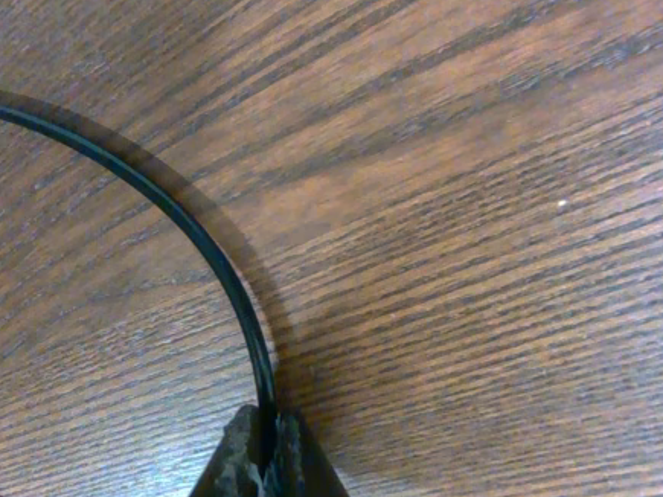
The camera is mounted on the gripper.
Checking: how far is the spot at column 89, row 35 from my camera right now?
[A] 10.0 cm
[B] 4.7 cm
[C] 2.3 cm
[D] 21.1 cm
A
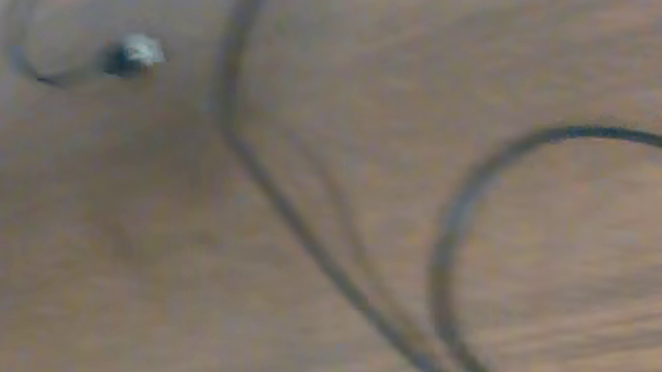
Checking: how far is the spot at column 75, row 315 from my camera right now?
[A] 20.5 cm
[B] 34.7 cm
B
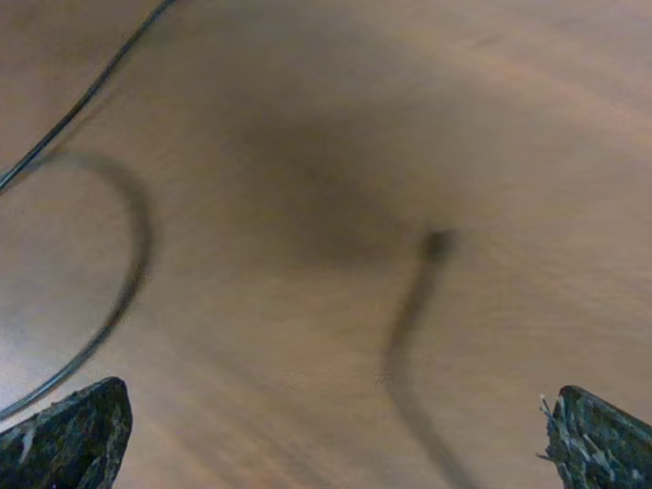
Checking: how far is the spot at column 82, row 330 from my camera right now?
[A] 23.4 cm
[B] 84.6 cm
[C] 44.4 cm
A
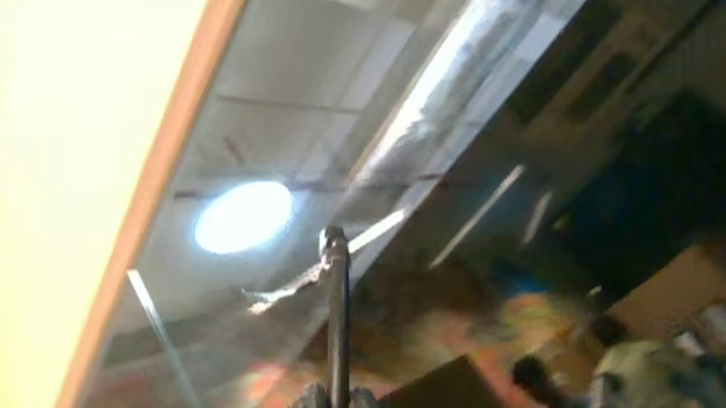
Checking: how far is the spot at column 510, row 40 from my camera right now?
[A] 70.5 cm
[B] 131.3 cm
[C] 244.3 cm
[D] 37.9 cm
C
